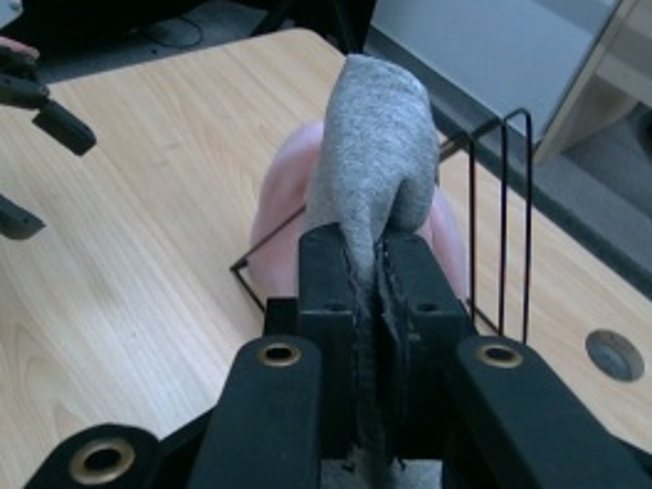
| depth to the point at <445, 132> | 1664 millimetres |
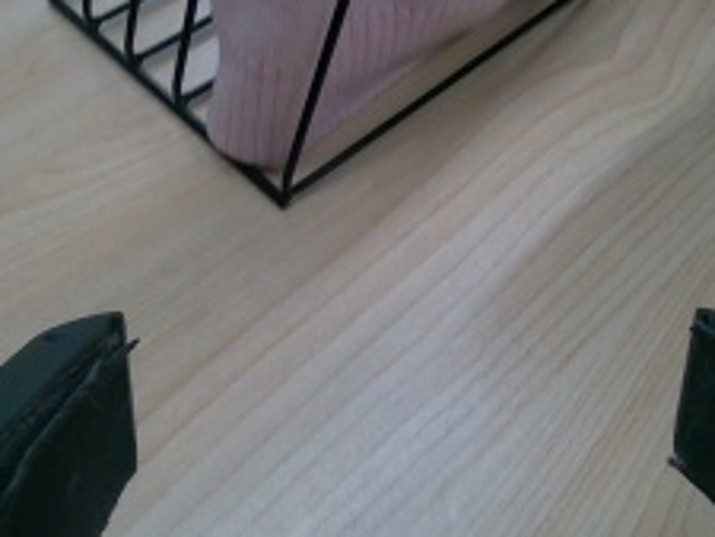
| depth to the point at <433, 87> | 268 millimetres |
